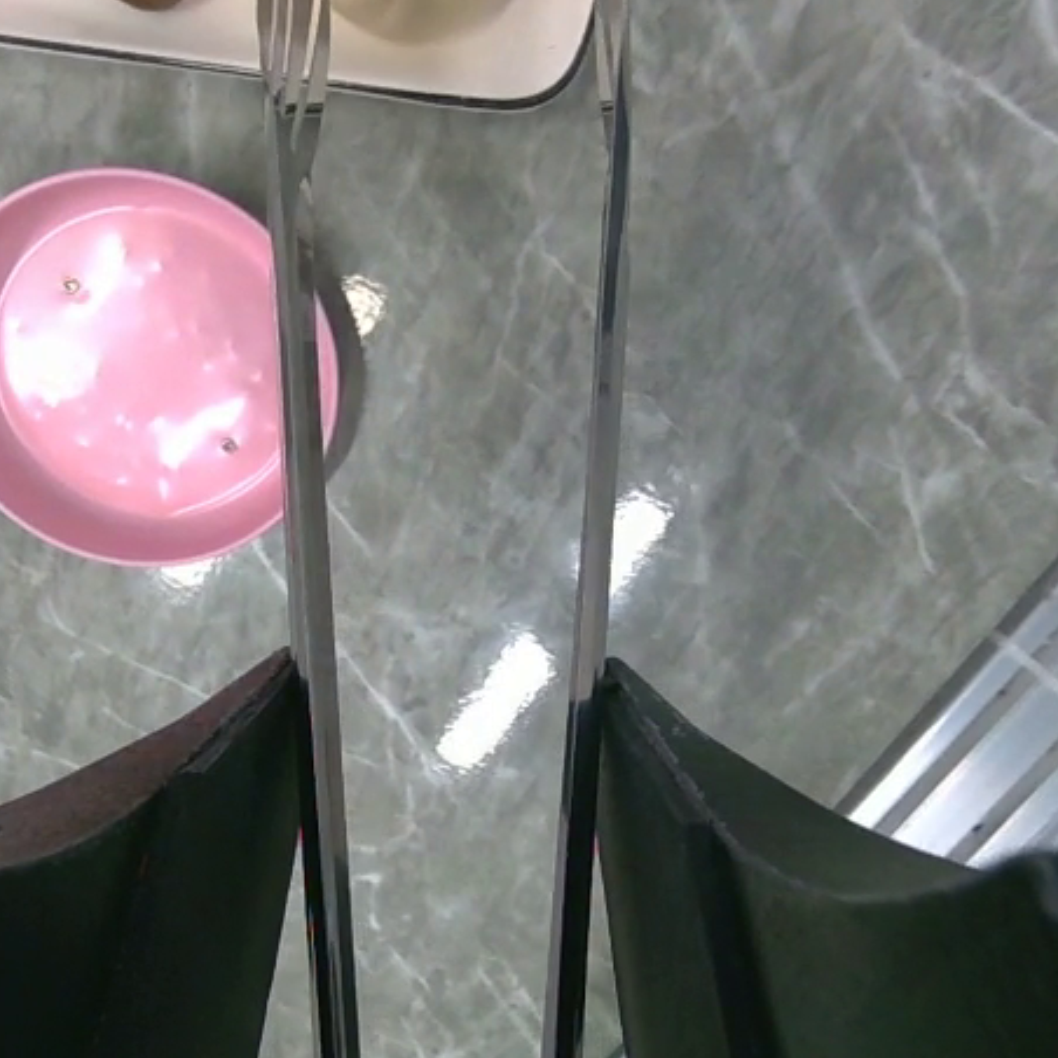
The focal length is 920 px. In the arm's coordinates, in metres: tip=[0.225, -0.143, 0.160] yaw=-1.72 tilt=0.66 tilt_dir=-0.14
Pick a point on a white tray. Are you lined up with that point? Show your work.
White tray: at (516, 59)
Where the gripper would land if lowered straight down: (479, 514)
Error right in the image ≈ 0.010 m
Error up in the image ≈ 0.127 m
Image right, in the arm's axes = (cos(yaw), sin(yaw)) = (cos(-1.72), sin(-1.72)) = (-0.149, -0.989)
Image up, in the arm's axes = (-sin(yaw), cos(yaw)) = (0.989, -0.149)
Move = error right · image right + error up · image up = 0.010 · (-0.149, -0.989) + 0.127 · (0.989, -0.149) = (0.124, -0.029) m
Goal = tip + move = (0.225, -0.143) + (0.124, -0.029) = (0.349, -0.172) m
Distance to move = √(0.124² + (-0.029)²) = 0.127 m
Lined up (within 0.02 m)? 0.127 ≥ 0.02, so no
